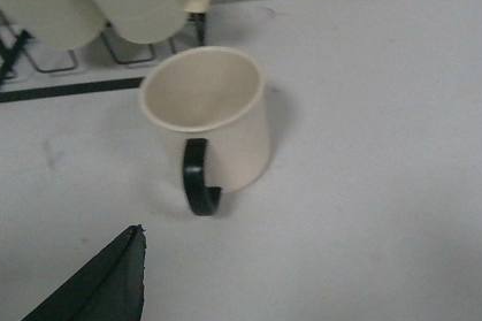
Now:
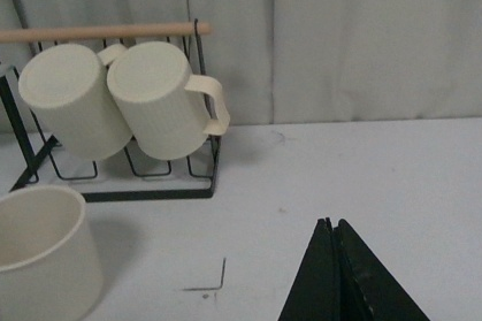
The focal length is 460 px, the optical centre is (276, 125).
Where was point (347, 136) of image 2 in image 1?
[342, 7]
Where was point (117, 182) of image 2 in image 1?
[100, 71]
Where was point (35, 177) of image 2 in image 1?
[12, 73]
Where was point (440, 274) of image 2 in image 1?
[439, 145]
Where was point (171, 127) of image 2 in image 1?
[146, 5]
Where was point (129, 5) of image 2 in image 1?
out of view
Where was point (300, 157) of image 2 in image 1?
[292, 32]
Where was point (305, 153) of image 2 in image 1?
[297, 28]
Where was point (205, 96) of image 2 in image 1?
out of view
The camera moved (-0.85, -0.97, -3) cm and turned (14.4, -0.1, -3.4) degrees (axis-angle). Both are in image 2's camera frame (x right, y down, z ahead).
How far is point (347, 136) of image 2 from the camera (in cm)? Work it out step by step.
In image 1: (342, 7)
Lens distortion: small
Without the rotation = (342, 7) rotated by (-14.4, 0.1, 3.4) degrees = (344, 129)
Shift in y = 129 - 136 = -7 px, too small to triangulate
Depth by eye ≈ 61.0 cm
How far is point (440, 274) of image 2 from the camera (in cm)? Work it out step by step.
In image 1: (439, 145)
Lens distortion: small
Without the rotation = (439, 145) rotated by (-14.4, 0.1, 3.4) degrees = (442, 275)
Shift in x = 442 - 440 = 2 px, too small to triangulate
Depth by eye ≈ 41.1 cm
